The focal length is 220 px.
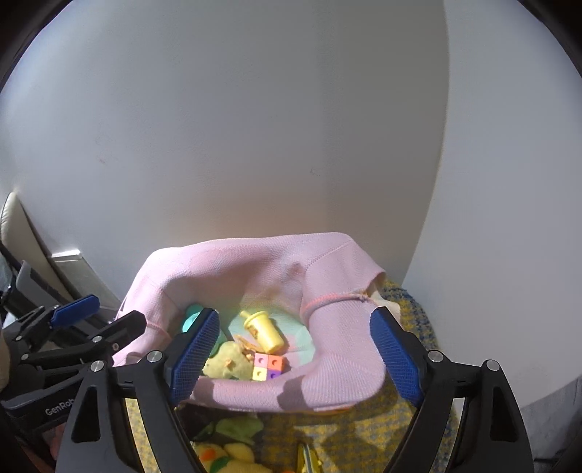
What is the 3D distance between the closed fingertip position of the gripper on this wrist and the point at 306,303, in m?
0.117

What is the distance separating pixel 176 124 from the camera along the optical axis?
263 mm

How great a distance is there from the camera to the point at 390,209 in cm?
36.1

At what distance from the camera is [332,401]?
139 millimetres

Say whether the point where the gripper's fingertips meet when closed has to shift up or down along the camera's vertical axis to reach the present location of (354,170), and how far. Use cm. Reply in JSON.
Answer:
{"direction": "up", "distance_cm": 14.3}

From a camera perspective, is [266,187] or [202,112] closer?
[202,112]

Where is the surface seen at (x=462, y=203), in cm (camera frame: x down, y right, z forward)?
(-5.8, 25.8, 26.8)

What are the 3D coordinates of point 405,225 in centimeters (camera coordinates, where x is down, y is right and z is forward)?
(-2.9, 20.7, 38.0)

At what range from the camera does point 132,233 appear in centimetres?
36.5

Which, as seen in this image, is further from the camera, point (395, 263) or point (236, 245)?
point (395, 263)

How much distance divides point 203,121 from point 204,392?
32.9 centimetres

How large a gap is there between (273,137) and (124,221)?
13.02 inches

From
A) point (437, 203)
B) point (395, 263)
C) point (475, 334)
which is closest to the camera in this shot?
point (475, 334)

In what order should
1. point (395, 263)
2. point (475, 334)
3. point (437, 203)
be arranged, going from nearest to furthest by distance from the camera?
point (475, 334) → point (437, 203) → point (395, 263)

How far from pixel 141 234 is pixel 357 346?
0.421 m

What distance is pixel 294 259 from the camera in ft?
0.927

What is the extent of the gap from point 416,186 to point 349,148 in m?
0.136

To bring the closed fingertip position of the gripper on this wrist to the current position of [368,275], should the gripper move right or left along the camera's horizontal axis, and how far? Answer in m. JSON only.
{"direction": "right", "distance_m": 0.078}

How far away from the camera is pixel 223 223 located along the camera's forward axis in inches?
14.54

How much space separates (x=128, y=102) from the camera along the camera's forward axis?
22.4 cm

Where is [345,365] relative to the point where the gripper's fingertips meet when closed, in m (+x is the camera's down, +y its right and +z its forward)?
(0.066, 0.041, 0.031)

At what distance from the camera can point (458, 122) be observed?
232mm

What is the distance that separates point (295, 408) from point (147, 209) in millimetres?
387

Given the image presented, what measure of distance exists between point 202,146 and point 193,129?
0.100ft

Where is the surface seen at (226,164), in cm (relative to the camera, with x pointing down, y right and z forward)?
(-11.4, -10.2, 31.0)

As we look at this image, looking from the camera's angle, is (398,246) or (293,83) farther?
(398,246)

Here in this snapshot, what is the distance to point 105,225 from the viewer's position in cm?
34.7
